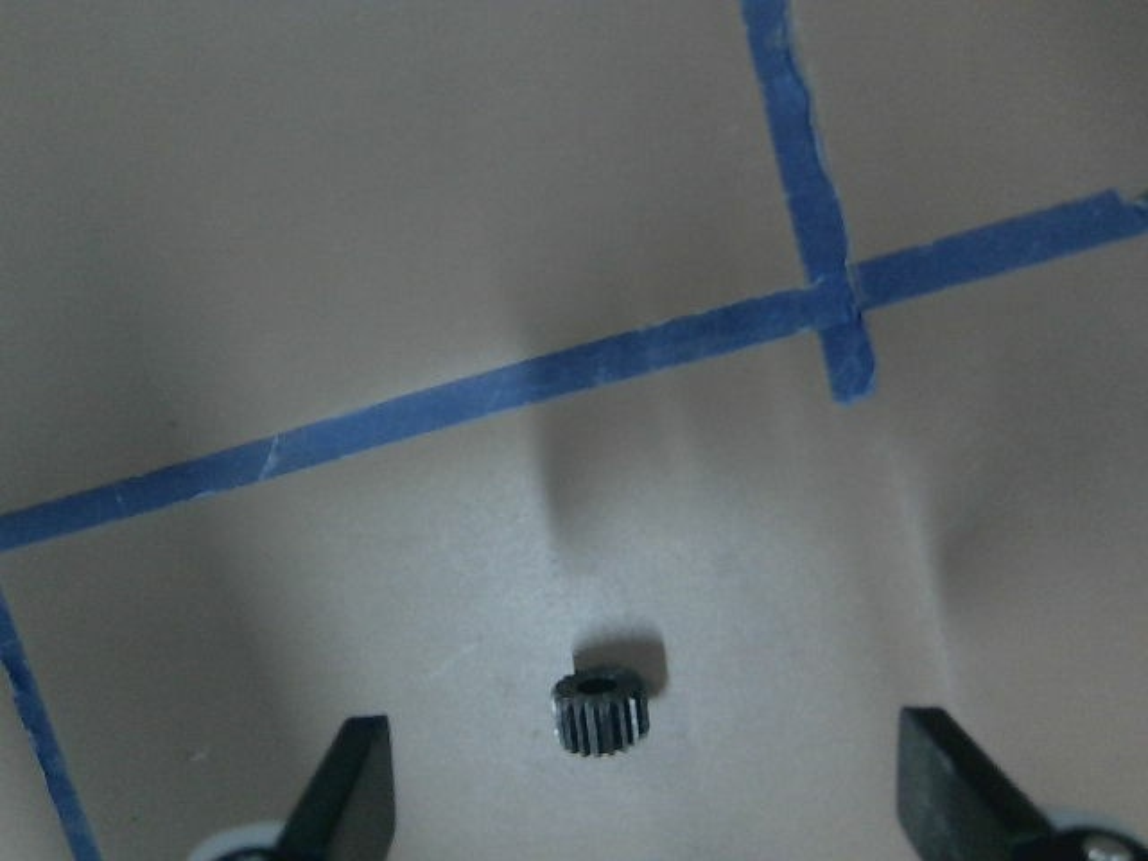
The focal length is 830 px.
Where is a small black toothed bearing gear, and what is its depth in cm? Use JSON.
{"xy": [600, 704], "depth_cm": 18.7}
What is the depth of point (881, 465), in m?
0.178
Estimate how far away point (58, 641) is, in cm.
23.4
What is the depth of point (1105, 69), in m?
0.157
